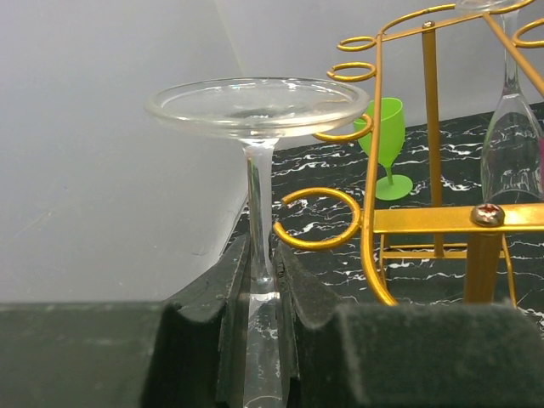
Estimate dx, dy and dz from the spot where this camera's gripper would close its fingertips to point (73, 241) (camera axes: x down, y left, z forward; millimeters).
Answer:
(29, 257, 295)

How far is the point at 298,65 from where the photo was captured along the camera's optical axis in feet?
2.687

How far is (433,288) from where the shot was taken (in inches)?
17.77

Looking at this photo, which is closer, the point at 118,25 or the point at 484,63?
the point at 118,25

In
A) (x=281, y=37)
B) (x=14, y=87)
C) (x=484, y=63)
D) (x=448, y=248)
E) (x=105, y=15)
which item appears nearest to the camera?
(x=14, y=87)

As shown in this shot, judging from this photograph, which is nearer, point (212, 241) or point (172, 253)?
point (172, 253)

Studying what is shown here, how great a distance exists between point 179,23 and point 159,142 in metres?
0.282

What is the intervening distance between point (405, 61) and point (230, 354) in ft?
2.644

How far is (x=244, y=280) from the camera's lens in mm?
108

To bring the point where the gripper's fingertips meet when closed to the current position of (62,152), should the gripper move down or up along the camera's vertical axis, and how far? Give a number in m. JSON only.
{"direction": "up", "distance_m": 0.092}

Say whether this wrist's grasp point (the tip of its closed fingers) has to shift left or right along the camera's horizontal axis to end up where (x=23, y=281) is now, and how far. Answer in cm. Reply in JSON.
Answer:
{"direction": "left", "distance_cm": 28.2}

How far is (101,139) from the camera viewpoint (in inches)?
19.75

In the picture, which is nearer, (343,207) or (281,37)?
(343,207)

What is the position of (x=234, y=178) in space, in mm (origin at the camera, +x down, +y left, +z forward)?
(-68, 76, 803)

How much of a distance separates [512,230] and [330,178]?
645 millimetres

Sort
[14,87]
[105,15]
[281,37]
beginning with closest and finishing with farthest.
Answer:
[14,87], [105,15], [281,37]

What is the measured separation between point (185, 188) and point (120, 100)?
193mm

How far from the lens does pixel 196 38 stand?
2.418 ft

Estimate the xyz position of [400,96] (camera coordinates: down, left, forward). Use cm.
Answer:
(-25.8, -31.8, 78.0)

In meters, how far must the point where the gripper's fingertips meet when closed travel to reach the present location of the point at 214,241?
0.562

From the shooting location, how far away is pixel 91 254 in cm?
46.3

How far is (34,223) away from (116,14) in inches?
14.86

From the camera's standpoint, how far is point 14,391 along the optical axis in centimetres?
2.9

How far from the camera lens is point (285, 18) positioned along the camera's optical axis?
759mm

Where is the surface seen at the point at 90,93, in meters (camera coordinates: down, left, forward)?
(-0.169, 0.263, 0.495)

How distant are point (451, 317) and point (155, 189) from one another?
23.15 inches

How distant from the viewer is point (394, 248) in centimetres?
52.5
